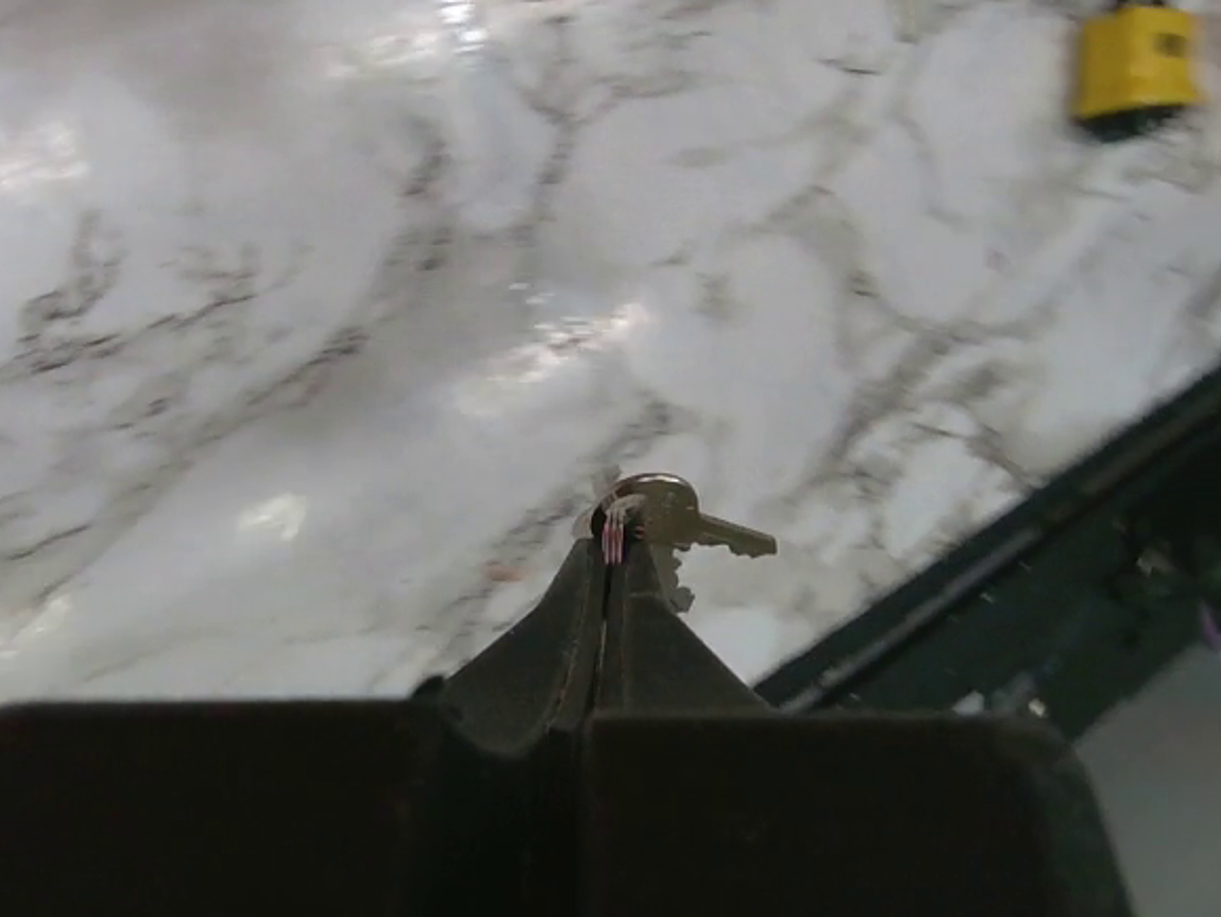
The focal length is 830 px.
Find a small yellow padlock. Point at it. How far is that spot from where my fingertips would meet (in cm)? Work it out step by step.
Where the fingertips would meet: pixel (614, 562), depth ≈ 14.9 cm
Small yellow padlock: pixel (1135, 83), depth ≈ 29.3 cm
Ahead = object depth - fingertip depth = 29.3 - 14.9 = 14.4 cm
Right of the fingertips ≈ 18.0 cm
Down from the fingertips ≈ -15.3 cm
Distance = sqrt(ahead^2 + right^2 + down^2) = sqrt(14.4^2 + 18.0^2 + (-15.3)^2) = 27.7 cm
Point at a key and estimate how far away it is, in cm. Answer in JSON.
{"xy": [655, 501], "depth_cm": 14.6}
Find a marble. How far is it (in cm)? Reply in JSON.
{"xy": [374, 241], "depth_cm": 20.7}
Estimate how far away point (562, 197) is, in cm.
22.8
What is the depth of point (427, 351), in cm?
22.0
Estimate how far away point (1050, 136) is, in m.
0.317
